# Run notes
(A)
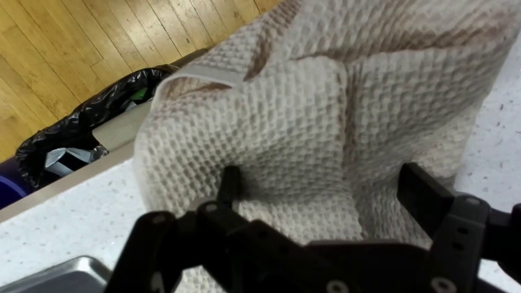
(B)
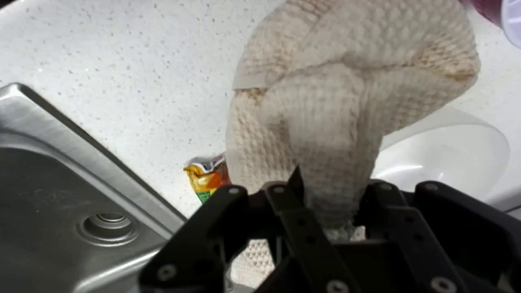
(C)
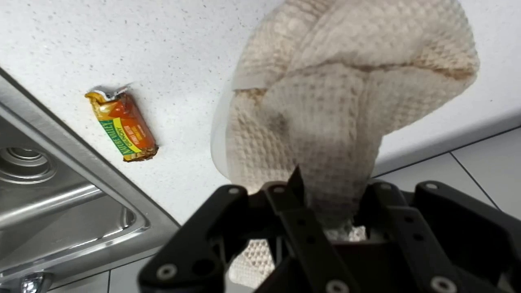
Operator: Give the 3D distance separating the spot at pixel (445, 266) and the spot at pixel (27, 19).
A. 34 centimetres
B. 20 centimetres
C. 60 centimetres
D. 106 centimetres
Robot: A
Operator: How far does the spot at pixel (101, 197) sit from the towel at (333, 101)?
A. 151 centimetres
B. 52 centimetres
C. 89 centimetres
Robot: B
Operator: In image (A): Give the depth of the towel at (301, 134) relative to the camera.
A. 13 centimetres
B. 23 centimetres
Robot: A
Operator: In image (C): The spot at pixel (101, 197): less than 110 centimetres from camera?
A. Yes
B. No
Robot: A
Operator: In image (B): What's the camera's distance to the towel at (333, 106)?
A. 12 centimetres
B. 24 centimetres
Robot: A
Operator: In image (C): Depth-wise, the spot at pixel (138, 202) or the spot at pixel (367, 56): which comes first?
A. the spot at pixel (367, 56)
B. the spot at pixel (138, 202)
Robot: A
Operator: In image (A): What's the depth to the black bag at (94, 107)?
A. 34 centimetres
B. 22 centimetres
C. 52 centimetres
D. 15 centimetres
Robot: C
